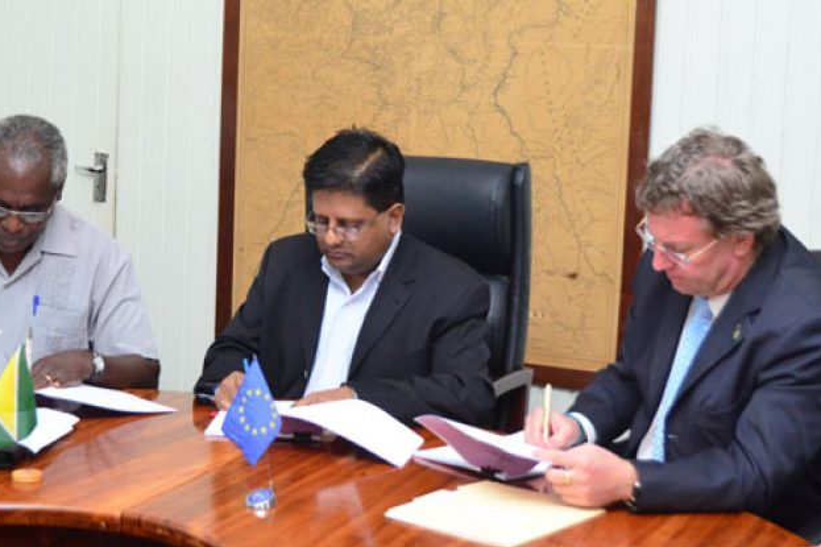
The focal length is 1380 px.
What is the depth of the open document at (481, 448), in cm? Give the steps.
Edges: (414, 420), (549, 465)
True size ≈ 23.9 cm
Size in the image = √((549 - 414)² + (465 - 420)²) = 142 px
Depth = focal length · true size / size in the image = 1380 · 23.9 / 142 = 232.3 cm
